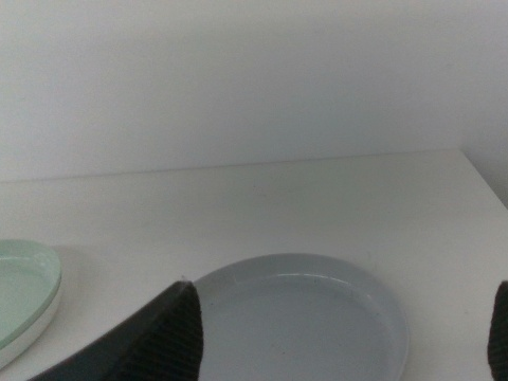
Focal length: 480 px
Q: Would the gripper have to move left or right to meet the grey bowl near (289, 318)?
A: Left
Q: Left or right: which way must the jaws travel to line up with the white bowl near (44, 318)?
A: Left
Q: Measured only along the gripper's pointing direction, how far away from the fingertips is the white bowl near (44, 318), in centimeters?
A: 22.0cm
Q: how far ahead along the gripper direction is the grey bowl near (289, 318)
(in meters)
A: 0.213m
